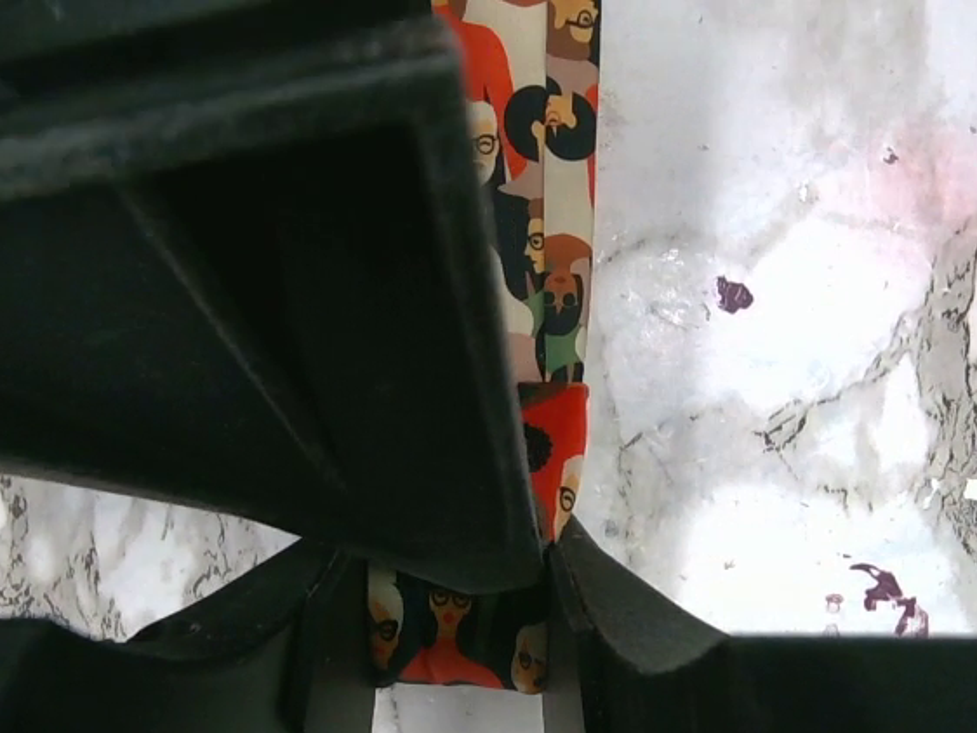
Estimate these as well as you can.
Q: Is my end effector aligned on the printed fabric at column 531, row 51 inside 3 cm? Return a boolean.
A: False
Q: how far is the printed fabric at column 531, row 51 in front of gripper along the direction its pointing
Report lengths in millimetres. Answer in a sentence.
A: The remaining forward travel before the fingers are even with the printed fabric at column 531, row 51 is 50 mm.
